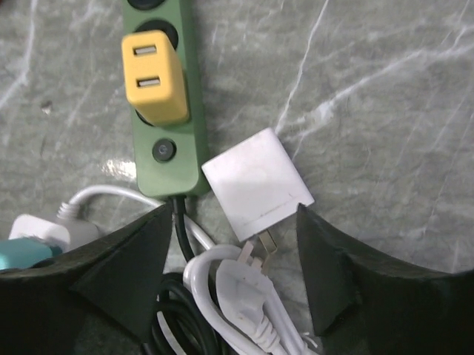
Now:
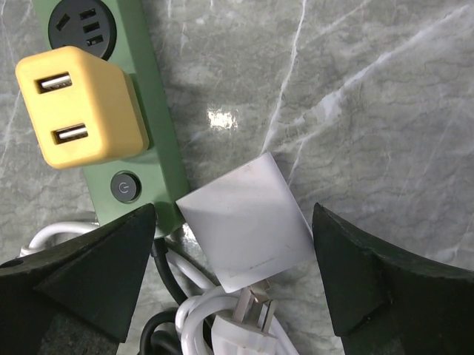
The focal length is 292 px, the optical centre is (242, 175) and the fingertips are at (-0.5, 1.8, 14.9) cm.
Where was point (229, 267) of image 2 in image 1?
[243, 216]
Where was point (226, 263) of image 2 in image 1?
[240, 213]
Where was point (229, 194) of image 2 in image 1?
[243, 156]
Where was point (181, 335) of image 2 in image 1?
[190, 280]
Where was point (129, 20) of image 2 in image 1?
[187, 38]
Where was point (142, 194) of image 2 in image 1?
[176, 156]
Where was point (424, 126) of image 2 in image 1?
[394, 129]
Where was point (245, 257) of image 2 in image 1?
[256, 206]
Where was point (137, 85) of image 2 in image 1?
[186, 77]
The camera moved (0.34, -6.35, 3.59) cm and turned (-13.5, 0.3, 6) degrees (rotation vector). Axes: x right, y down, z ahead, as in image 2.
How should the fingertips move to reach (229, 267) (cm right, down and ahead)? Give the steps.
Match in image 1: (243, 216)
Lens distortion: small
Corrected for the turn = (243, 216) rotated by (13.5, -0.3, -6) degrees = (242, 147)
Disparity in y = 147 - 267 = -120 px
Pixels from centre = 147 - 175 = -28 px
Depth = (focal length * move down - pixels from centre * move ahead) / disparity = (292 * (-6.35) - (-28) * 3.59) / (-120) = (-1854.2 - (-100.52)) / (-120) = -1753.68 / (-120) = 14.6 cm
Right of the camera = (x - centre x) * depth / focal length = (229 - 242) * 14.6 / 292 = -0.6 cm
Down from the camera = (y - centre y) * depth / focal length = (267 - 175) * 14.6 / 292 = 4.6 cm
Offset = (right, down, depth) - fingertips = (-0.6, 4.6, 14.6) - (-0.5, 1.8, 14.9) = (-0.1, 2.8, -0.3) cm
Between the fingers? maybe
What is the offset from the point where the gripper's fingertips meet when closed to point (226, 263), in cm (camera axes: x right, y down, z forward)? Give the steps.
Match in image 1: (240, 213)
Lens distortion: small
Corrected for the turn = (240, 213) rotated by (13.5, -0.3, -6) degrees = (239, 144)
Disparity in y = 144 - 263 = -119 px
Pixels from centre = 144 - 175 = -31 px
Depth = (focal length * move down - pixels from centre * move ahead) / disparity = (292 * (-6.35) - (-31) * 3.59) / (-119) = (-1854.2 - (-111.29)) / (-119) = -1742.91 / (-119) = 14.6 cm
Right of the camera = (x - centre x) * depth / focal length = (226 - 242) * 14.6 / 292 = -0.8 cm
Down from the camera = (y - centre y) * depth / focal length = (263 - 175) * 14.6 / 292 = 4.4 cm
Offset = (right, down, depth) - fingertips = (-0.8, 4.4, 14.6) - (-0.5, 1.8, 14.9) = (-0.3, 2.6, -0.3) cm
Between the fingers? maybe
